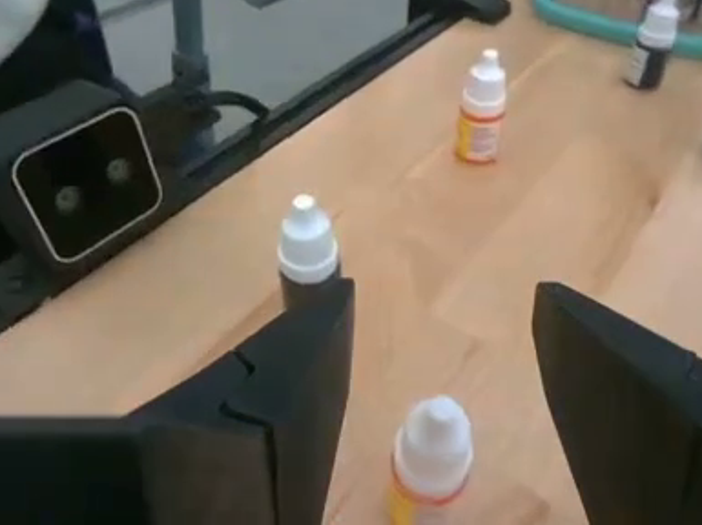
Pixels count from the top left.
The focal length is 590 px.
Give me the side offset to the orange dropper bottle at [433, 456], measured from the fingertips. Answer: left by 0.4 cm
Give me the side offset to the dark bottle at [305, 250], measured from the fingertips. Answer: left by 3.7 cm
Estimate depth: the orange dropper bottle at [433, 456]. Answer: 12.2 cm
